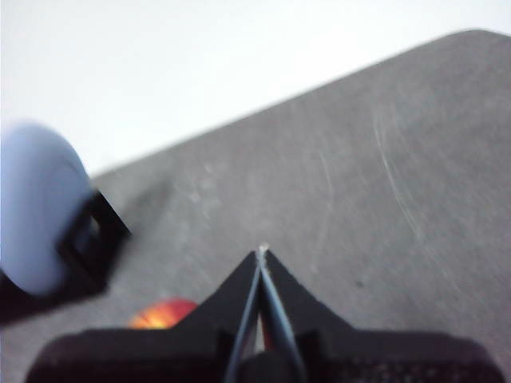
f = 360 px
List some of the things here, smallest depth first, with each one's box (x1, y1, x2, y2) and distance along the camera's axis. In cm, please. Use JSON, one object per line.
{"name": "light blue rounded object", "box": [0, 124, 92, 295], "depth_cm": 39.6}
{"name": "black plastic stand", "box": [0, 192, 129, 326], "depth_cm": 45.1}

